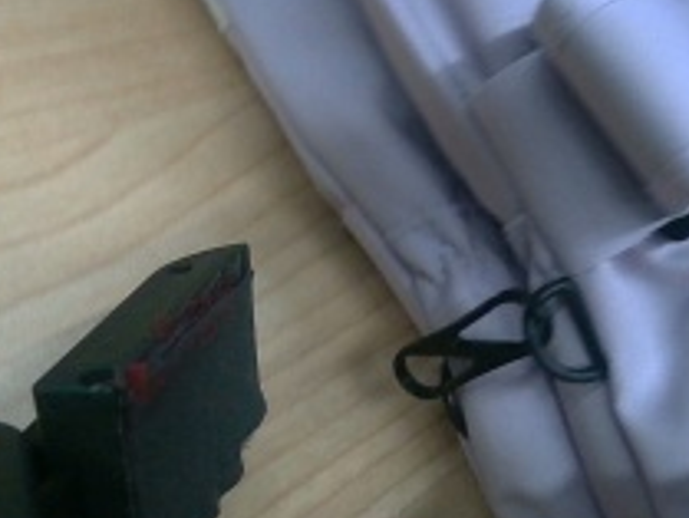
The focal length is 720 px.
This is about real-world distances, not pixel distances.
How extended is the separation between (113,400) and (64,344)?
0.052 metres

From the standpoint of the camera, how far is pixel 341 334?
0.120 m

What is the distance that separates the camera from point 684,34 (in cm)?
8.1

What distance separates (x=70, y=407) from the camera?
0.066m

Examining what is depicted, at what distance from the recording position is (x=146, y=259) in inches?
4.77

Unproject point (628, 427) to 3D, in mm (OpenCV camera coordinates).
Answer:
(35, 21, 83)

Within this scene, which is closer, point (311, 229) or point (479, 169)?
point (479, 169)

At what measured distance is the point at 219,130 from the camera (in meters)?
0.135

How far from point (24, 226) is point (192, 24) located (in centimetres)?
5.2

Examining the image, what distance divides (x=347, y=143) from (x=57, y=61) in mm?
63

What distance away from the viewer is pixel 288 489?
107 mm

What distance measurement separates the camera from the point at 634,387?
0.084 meters

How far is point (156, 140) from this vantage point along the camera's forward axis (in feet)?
0.433

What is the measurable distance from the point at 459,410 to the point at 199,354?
0.036 metres

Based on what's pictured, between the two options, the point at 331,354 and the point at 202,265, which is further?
the point at 331,354

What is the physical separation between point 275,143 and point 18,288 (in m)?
0.049

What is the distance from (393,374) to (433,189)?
0.113 feet

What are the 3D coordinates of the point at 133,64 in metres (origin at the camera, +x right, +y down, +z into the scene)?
(-0.038, -0.036, 0.139)

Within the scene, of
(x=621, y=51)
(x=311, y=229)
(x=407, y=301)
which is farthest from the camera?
(x=311, y=229)

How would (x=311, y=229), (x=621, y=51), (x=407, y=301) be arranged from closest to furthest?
(x=621, y=51), (x=407, y=301), (x=311, y=229)

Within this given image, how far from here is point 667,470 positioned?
0.270 ft

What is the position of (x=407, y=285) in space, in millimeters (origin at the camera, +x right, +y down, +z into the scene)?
(9, 4, 101)

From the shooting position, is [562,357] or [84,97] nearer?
[562,357]
